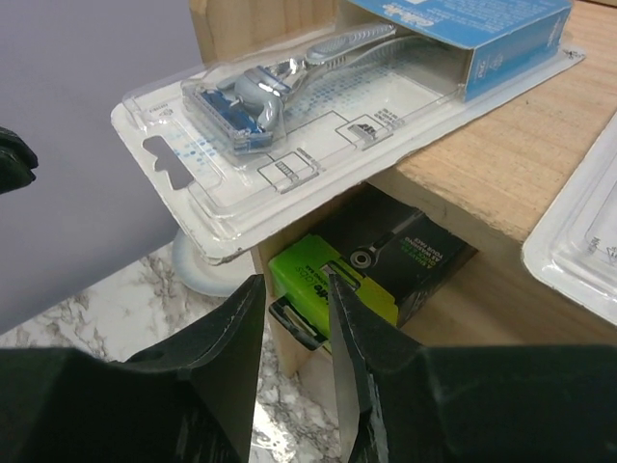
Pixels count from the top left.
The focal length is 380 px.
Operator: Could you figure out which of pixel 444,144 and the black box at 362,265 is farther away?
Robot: the black box at 362,265
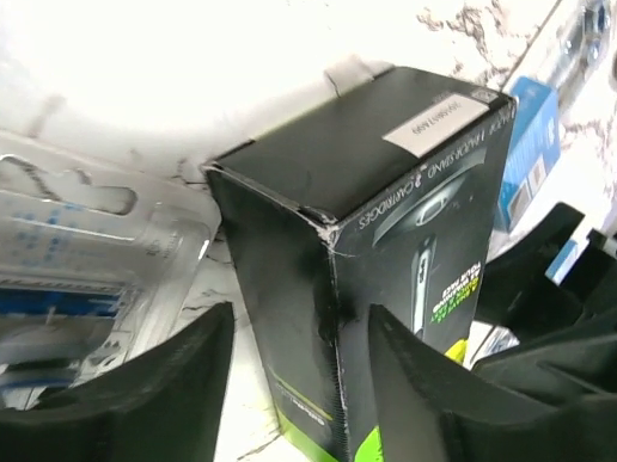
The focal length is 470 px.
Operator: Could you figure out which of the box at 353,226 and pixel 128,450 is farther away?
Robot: the box at 353,226
